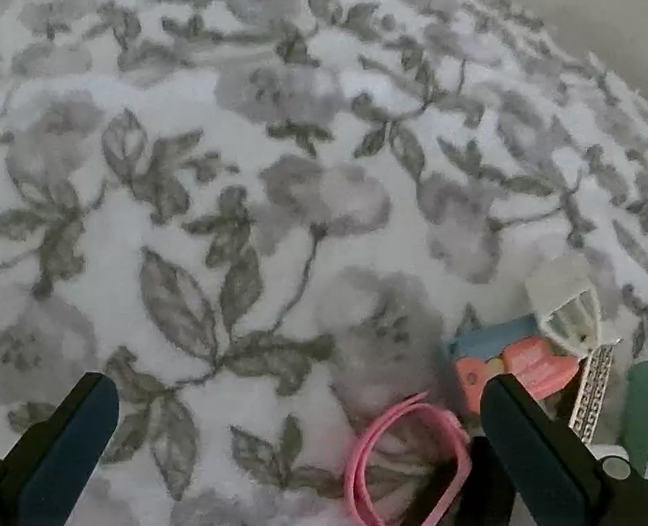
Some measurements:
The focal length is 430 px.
Camera distance of the surface at 178,354, in centimetres? Return JSON.
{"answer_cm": 17.1}
How far does the surface at 393,347 lie from the point of view of this shot, in centimetres? Return JSON.
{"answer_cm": 19.0}
State how much farther from the camera the surface at 189,499 is than the surface at 550,435. Use centimetres. Return JSON.
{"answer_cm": 7.1}
Need depth of the surface at 171,478 from the camera. Use centimetres. Return JSON.
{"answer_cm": 15.0}
Depth of the surface at 455,315 from the viewer, in centimetres? Return JSON.
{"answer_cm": 20.2}
Range to the surface at 214,302, in centimetres? Return JSON.
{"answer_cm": 18.3}
